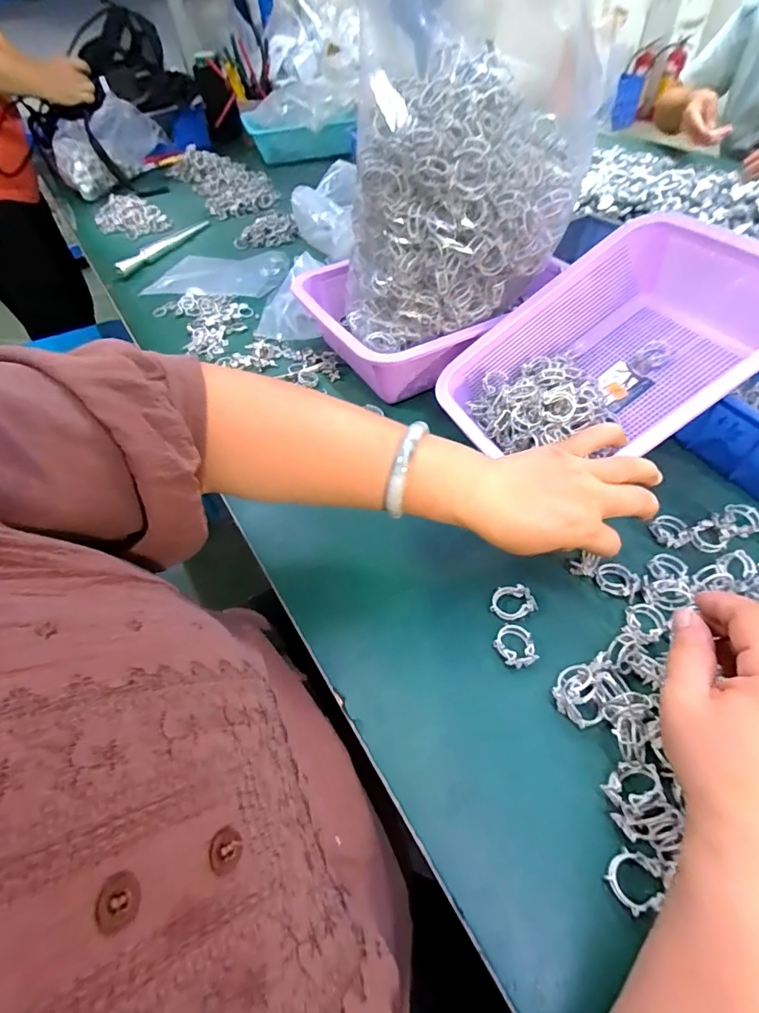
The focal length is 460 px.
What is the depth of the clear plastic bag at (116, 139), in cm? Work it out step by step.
Edge pixels: (58, 175), (153, 120)
Real size ≈ 23.8 cm
Size in the image = √((153 − 58)² + (175 − 120)²) = 110 px
Distance = focal length × real size ÷ size in the image = 460 × 23.8 ÷ 110 = 99.5 cm
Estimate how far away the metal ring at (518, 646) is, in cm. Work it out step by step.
Edge pixels: (517, 624), (517, 669)
Real size ≈ 3.2 cm
Size in the image = 669 − 624 = 45 px
Distance = focal length × real size ÷ size in the image = 460 × 3.2 ÷ 45 = 32.7 cm
